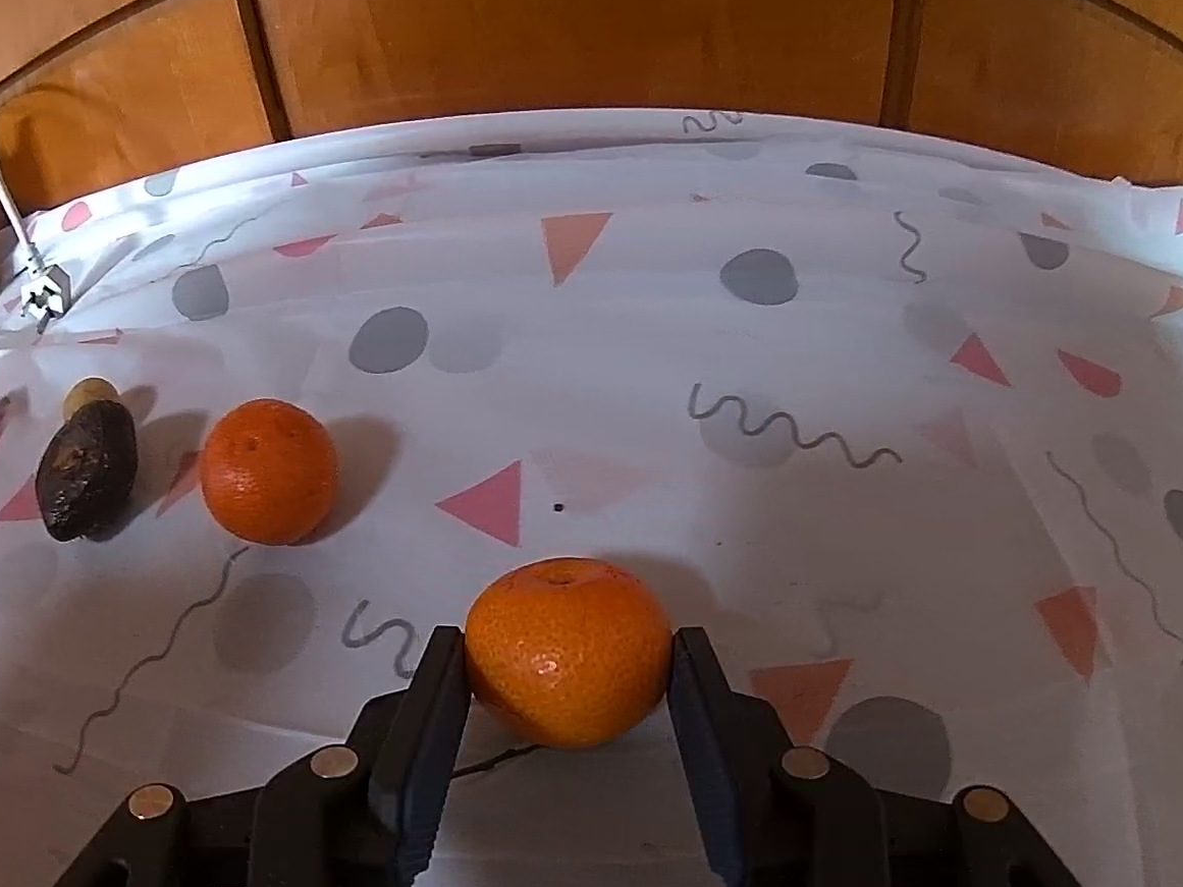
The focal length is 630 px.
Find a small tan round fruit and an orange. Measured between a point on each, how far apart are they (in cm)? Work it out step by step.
Small tan round fruit: at (91, 387), depth ≈ 18.8 cm
Orange: at (567, 640), depth ≈ 10.5 cm
Offset across the image ≈ 19.2 cm
Depth offset = 18.8 − 10.5 = 8.3 cm
Straight-line distance = √(offset across the image² + depth offset²) = √(19.2² + 8.3²) = 20.9 cm
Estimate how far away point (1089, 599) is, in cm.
13.0
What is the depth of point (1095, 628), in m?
0.124
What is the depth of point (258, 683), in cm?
13.5
